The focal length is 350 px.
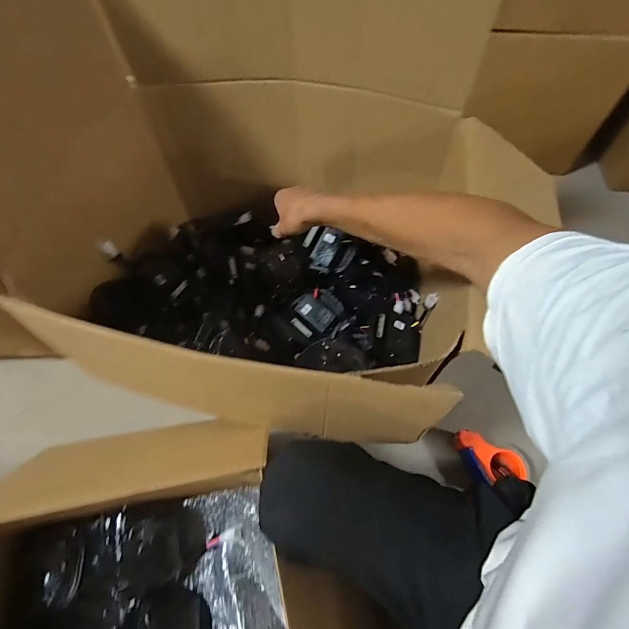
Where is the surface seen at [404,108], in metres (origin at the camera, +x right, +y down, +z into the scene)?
(0.164, -0.373, 0.675)

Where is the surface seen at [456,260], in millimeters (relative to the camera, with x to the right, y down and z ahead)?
(147, -54, 373)

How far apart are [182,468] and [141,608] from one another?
0.485m

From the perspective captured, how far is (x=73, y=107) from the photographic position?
0.590m

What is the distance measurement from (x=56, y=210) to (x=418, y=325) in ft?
2.256

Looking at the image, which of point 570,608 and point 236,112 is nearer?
point 570,608

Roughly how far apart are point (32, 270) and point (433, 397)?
0.595 metres

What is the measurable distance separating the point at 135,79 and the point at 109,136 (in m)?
0.116

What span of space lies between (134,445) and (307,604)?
2.054ft

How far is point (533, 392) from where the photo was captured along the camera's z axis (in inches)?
9.50

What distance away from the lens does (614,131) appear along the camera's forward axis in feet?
4.228

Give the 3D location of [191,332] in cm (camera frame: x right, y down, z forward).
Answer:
(-25.4, 4.0, 73.0)

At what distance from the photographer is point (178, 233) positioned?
2.934 ft

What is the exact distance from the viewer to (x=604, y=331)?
0.617ft

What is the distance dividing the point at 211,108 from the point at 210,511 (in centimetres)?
74.7

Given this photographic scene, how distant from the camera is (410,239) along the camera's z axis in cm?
41.6

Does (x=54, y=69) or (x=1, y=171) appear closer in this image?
(x=1, y=171)

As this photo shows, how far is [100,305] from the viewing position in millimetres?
620

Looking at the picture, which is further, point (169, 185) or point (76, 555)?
point (169, 185)

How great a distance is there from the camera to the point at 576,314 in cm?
20.8

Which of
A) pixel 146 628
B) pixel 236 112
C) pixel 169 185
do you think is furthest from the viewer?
pixel 169 185

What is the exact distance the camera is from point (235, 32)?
0.633 metres

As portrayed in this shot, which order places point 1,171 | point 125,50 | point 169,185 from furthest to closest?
1. point 169,185
2. point 125,50
3. point 1,171
